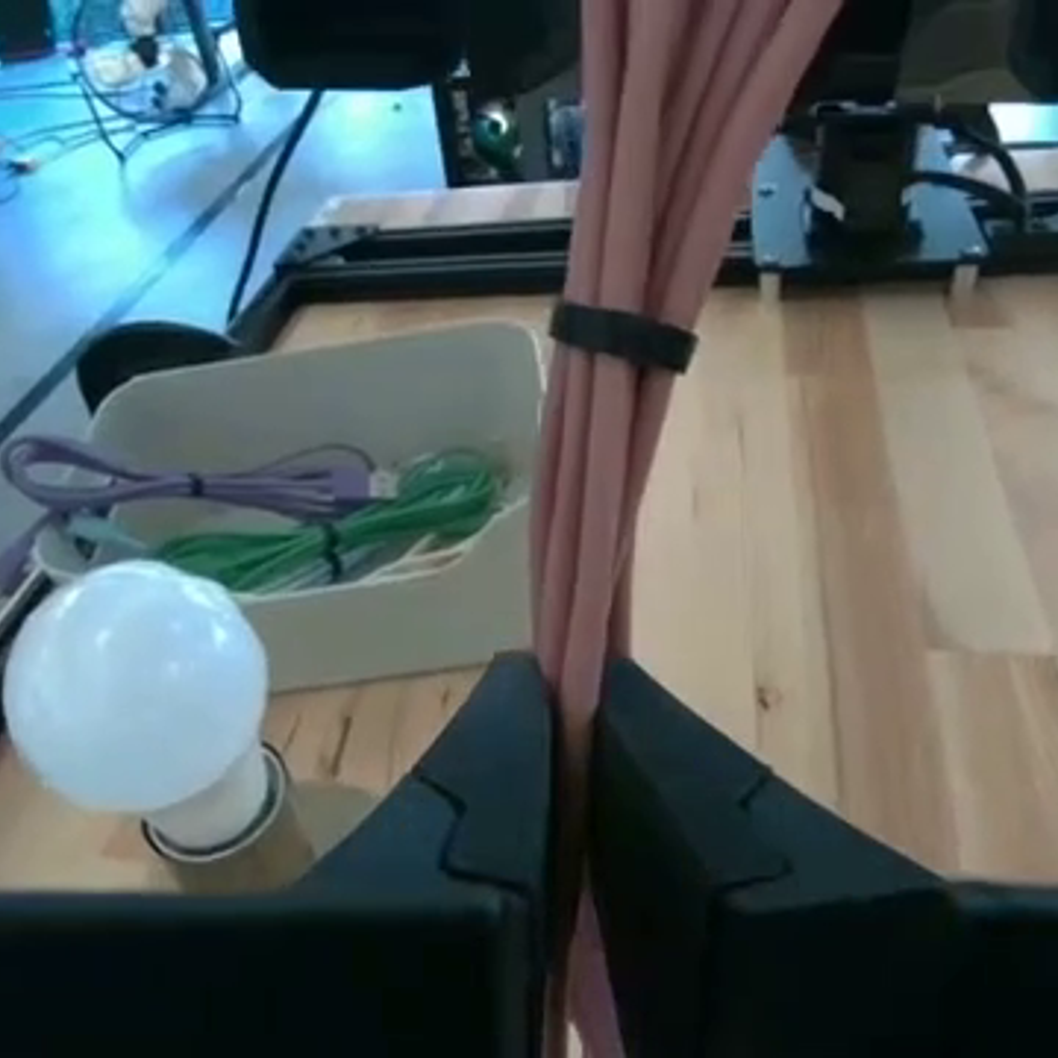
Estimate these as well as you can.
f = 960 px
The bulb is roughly 5.5 cm across.
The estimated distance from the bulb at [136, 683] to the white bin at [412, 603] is 14.6 cm.
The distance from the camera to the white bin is 34.1 cm.
